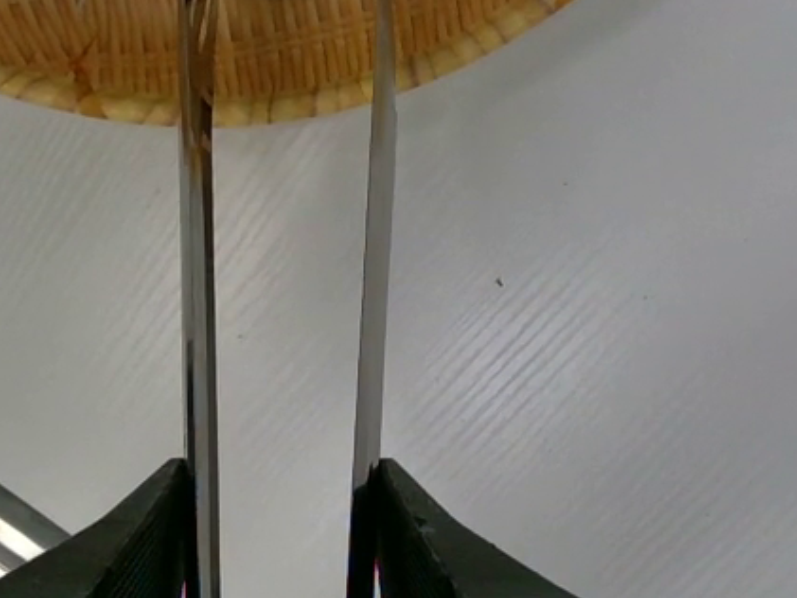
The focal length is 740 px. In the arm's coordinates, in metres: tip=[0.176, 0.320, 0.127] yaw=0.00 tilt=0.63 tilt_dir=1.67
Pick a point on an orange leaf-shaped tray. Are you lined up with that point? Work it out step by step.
Orange leaf-shaped tray: pixel (42, 4)
Going straight down, the gripper lands at: (306, 344)
Offset right in the image ≈ -0.076 m
Offset up in the image ≈ 0.105 m
Image right, in the arm's axes = (cos(yaw), sin(yaw)) = (cos(0.00), sin(0.00)) = (1.000, 0.000)
Image up, in the arm's axes = (-sin(yaw), cos(yaw)) = (0.000, 1.000)
Move = offset right × image right + offset up × image up = -0.076 × (1.000, 0.000) + 0.105 × (0.000, 1.000) = (-0.076, 0.105) m
Target = tip + move = (0.176, 0.320) + (-0.076, 0.105) = (0.100, 0.425) m
Distance to move = √((-0.076)² + 0.105²) = 0.130 m
Lined up (within 0.02 m)? 0.130 ≥ 0.02, so no
